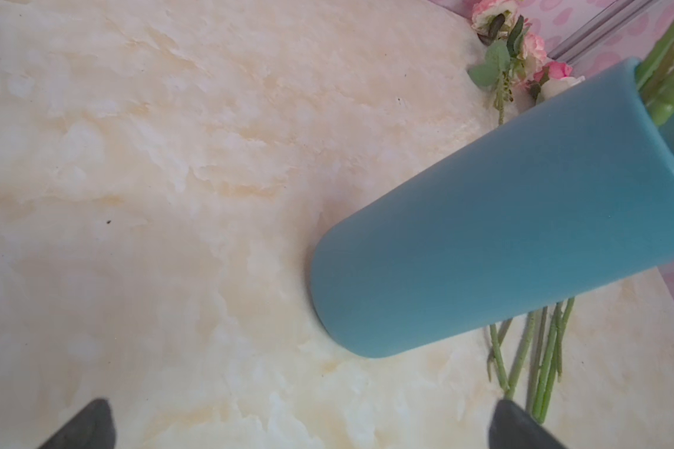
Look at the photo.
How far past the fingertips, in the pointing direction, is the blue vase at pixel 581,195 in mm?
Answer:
Roughly 71 mm
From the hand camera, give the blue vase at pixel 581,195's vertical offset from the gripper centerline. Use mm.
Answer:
Up: 21 mm
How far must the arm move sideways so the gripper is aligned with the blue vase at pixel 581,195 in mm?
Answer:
Right: 109 mm
